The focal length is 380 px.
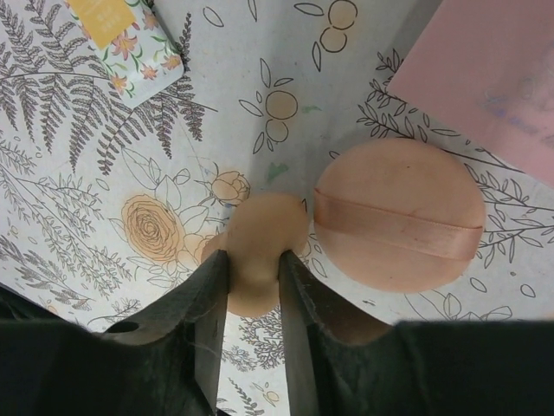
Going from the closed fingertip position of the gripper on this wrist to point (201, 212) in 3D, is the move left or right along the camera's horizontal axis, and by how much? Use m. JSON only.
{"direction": "left", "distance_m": 0.027}

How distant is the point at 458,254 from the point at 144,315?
0.102 m

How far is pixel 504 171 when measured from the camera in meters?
0.125

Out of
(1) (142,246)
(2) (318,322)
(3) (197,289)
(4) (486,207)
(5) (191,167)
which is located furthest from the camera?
(1) (142,246)

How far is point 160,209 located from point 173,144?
0.120 ft

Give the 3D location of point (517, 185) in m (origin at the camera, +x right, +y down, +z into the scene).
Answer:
(0.078, -0.007, 0.126)

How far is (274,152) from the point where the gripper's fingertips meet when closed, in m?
0.043

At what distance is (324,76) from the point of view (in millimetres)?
133

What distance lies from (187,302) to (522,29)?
114mm

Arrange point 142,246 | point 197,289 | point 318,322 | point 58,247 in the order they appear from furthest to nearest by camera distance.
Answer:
point 58,247, point 142,246, point 197,289, point 318,322

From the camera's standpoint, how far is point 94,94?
172 mm

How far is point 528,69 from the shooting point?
108 mm

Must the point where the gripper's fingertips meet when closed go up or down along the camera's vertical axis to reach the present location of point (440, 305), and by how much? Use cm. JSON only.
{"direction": "down", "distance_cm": 1.9}

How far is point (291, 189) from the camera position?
15.5 centimetres

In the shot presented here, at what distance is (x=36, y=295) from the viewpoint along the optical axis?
10.41 inches

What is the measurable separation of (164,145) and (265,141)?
5.0 cm

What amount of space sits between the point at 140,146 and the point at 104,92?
0.096 ft

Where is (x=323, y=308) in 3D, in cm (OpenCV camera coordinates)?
(1.0, 2.3, 8.6)

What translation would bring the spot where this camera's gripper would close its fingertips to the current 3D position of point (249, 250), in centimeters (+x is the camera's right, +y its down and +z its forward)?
(-0.1, -0.4, -1.0)

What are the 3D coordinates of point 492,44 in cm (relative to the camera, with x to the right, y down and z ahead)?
(6.0, -4.6, 10.8)

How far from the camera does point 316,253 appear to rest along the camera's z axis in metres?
0.163

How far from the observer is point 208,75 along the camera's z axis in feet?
0.486

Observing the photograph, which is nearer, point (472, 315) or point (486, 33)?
point (486, 33)

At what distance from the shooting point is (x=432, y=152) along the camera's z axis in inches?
4.88

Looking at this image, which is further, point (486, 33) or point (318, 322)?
point (486, 33)

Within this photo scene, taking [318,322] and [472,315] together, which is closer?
[318,322]

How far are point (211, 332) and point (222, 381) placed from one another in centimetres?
14.9
